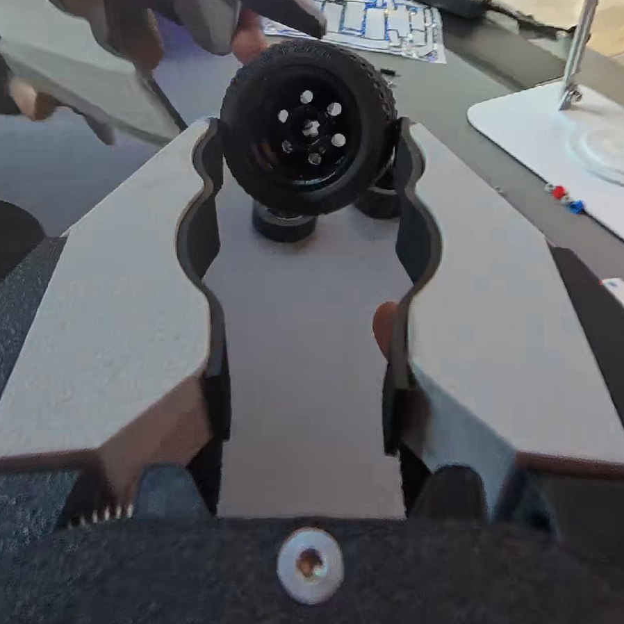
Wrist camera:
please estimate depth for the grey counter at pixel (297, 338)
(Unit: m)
0.316
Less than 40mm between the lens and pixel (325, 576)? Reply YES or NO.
NO
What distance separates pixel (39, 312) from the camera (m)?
0.082
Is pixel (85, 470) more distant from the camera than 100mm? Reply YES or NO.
NO
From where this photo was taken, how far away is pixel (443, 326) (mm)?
81
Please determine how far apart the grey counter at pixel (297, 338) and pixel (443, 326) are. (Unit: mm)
237
